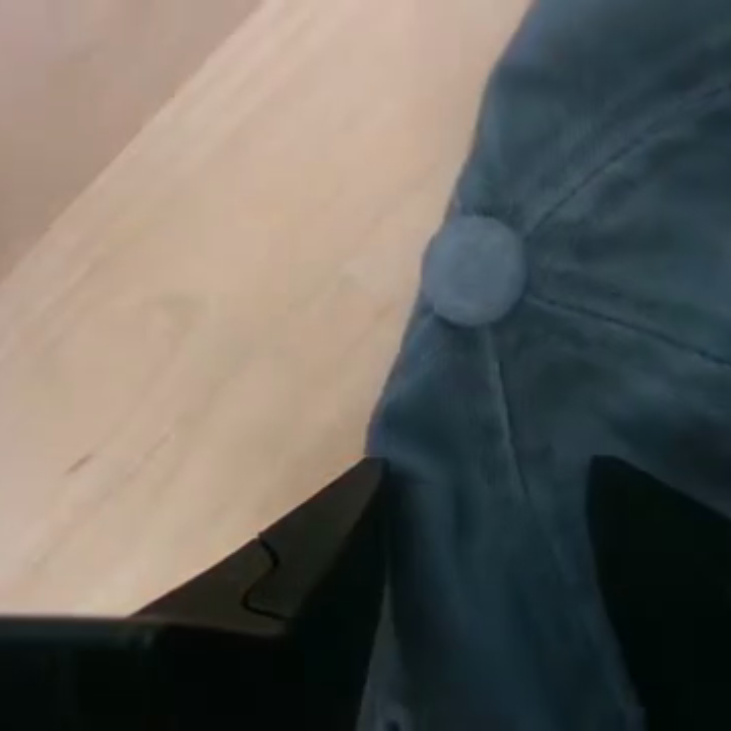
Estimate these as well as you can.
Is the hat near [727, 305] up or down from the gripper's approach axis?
up

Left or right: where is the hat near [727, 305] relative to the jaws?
right

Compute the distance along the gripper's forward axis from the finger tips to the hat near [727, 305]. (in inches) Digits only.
0.3

